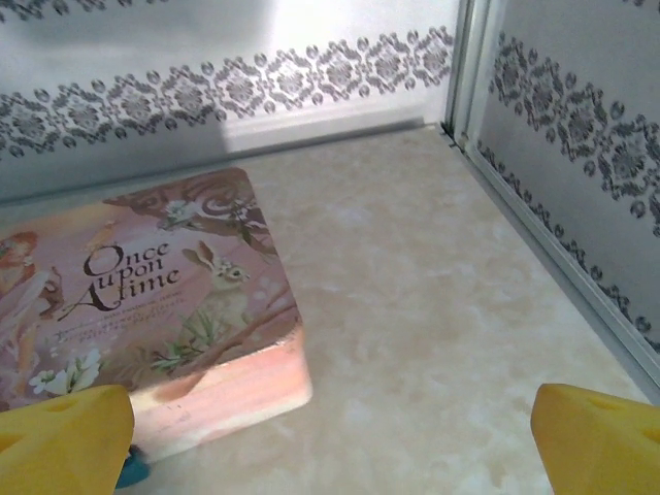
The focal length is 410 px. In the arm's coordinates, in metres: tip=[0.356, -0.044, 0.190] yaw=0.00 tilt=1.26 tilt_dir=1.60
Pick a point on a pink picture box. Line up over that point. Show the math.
Pink picture box: at (152, 291)
Going straight down, the gripper lands: below the picture
Gap right in the picture ~ -0.117 m
Gap up in the picture ~ 0.119 m
Picture right, in the arm's axes = (cos(yaw), sin(yaw)) = (cos(0.00), sin(0.00)) = (1.000, 0.000)
Picture up, in the arm's axes = (-sin(yaw), cos(yaw)) = (0.000, 1.000)
Move = gap right * picture right + gap up * picture up = -0.117 * (1.000, 0.000) + 0.119 * (0.000, 1.000) = (-0.117, 0.119) m
New position = tip + move = (0.356, -0.044) + (-0.117, 0.119) = (0.239, 0.075) m
Length of the move = sqrt((-0.117)**2 + 0.119**2) = 0.167 m
Lined up to begin with (within 0.02 m)? 0.167 >= 0.02, so no
